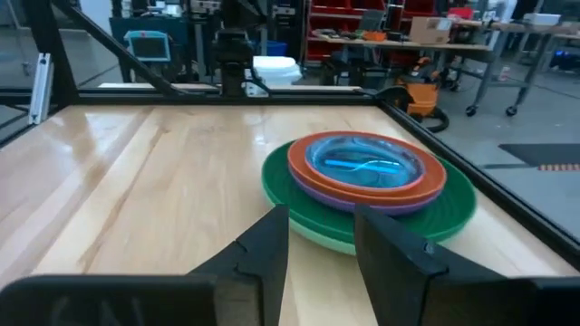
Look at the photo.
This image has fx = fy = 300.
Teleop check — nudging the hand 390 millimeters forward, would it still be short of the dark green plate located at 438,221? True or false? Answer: False.
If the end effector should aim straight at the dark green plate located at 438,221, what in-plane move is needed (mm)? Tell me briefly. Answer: Jog 144 millimeters right and 108 millimeters down.
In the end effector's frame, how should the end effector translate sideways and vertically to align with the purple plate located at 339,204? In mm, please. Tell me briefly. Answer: The gripper should go 42 millimeters right and 96 millimeters down.
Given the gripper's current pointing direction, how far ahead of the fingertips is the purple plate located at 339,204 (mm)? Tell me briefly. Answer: Close to 188 millimeters.
